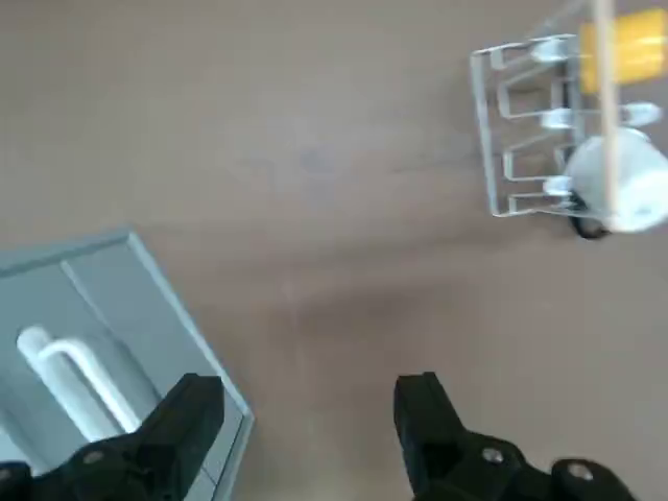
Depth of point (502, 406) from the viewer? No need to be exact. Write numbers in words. sixty-four centimetres
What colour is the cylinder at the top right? Yellow
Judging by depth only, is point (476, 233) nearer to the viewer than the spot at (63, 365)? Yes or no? no
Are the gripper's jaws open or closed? Open
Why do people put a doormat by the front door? So that people can wipe dirt off their shoes before coming inside.
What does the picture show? A black gripper is over a plain brownish surface, with a grey panelled object bearing a white bar at the lower left and a white wire rack holding yellow and white items at the upper right.
